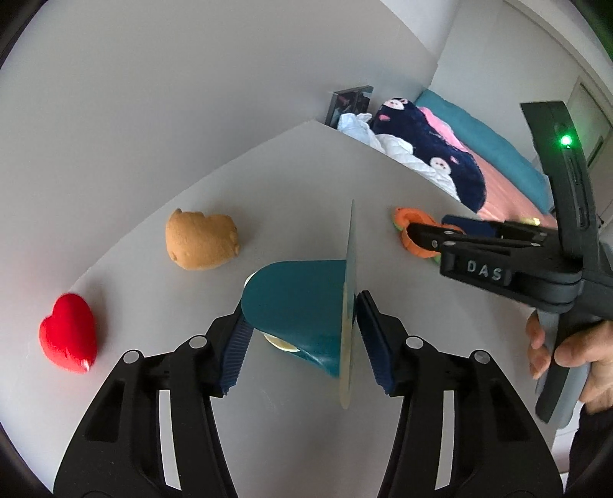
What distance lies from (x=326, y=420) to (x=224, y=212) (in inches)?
6.05

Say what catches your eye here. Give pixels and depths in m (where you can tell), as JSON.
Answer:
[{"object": "white table", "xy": [268, 172], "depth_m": 0.205}, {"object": "red heart toy", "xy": [69, 331]}, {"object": "teal dustpan", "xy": [303, 303], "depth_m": 0.094}, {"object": "brown plush bear", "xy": [201, 239], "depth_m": 0.121}, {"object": "navy blanket", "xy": [433, 153], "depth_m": 0.385}]

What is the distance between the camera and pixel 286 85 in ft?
0.66

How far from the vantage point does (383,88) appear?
478 millimetres

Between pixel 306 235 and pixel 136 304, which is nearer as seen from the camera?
pixel 136 304

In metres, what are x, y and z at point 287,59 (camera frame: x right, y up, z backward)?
(-0.019, 0.178, -0.173)

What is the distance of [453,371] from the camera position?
2.44 inches

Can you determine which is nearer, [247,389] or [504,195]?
[247,389]

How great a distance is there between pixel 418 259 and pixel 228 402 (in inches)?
6.74

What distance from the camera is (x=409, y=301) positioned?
155mm

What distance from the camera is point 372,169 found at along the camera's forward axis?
0.24 m

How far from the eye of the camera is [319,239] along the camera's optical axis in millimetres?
171

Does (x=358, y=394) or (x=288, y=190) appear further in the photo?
(x=288, y=190)

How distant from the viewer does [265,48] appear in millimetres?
143

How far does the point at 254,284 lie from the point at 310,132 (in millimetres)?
230

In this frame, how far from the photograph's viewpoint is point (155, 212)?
15.5 centimetres

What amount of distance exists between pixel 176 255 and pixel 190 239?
0.041 ft

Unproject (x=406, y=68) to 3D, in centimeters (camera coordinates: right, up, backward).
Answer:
(31.7, 57.1, -55.2)
